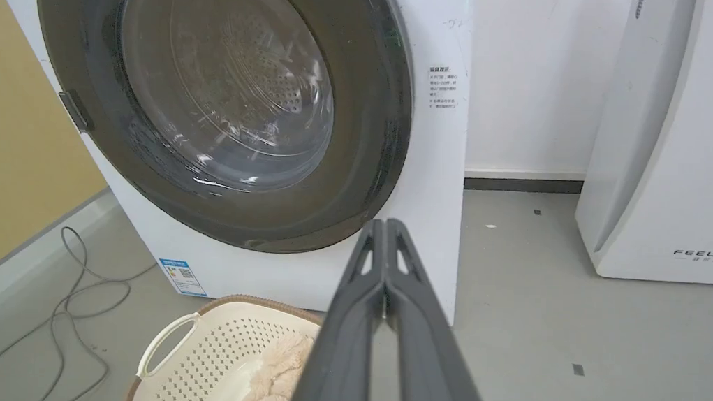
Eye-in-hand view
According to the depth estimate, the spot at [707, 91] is 429 mm from the camera.
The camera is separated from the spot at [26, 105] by 954 mm.
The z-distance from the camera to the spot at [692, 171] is 495 mm.
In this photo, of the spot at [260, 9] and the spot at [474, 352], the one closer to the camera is the spot at [260, 9].
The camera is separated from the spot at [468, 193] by 1010 mm.
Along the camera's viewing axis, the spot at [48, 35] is 444 mm out.
